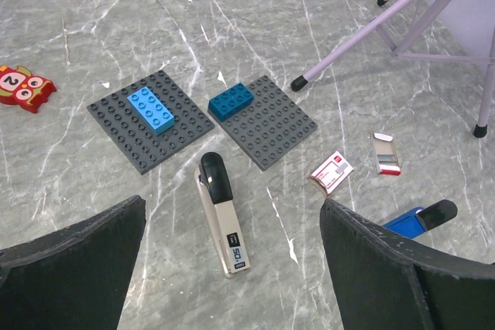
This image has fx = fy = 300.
Prompt: Distance from the end of the fingers to the beige stapler at x=212, y=180, please. Report lengths in centimeters. A rough figure will do.
Response: 20 centimeters

